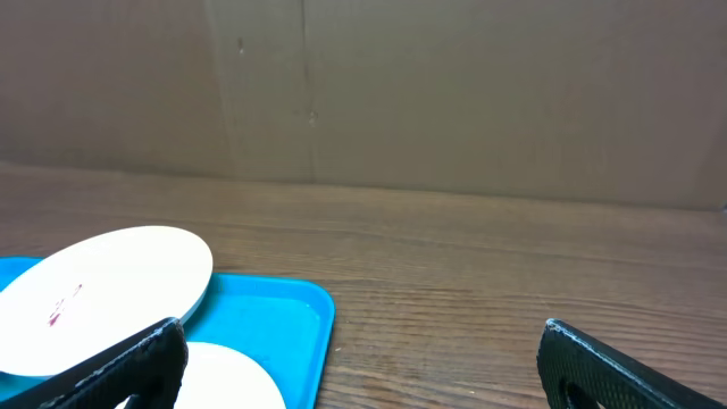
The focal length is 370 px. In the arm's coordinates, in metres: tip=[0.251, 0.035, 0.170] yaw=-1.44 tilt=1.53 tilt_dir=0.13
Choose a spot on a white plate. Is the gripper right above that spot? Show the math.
White plate: at (125, 280)
Going straight down, the gripper lands: below the image
Offset right in the image ~ -0.245 m
Offset up in the image ~ 0.232 m
Image right, in the arm's axes = (cos(yaw), sin(yaw)) = (cos(-1.44), sin(-1.44)) = (0.130, -0.991)
Image up, in the arm's axes = (-sin(yaw), cos(yaw)) = (0.991, 0.130)
Move = offset right * image right + offset up * image up = -0.245 * (0.130, -0.991) + 0.232 * (0.991, 0.130) = (0.198, 0.273) m
Target = tip + move = (0.251, 0.035) + (0.198, 0.273) = (0.449, 0.308) m
Length of the move = sqrt(0.198**2 + 0.273**2) = 0.337 m
Lined up (within 0.02 m)? 0.337 >= 0.02, so no
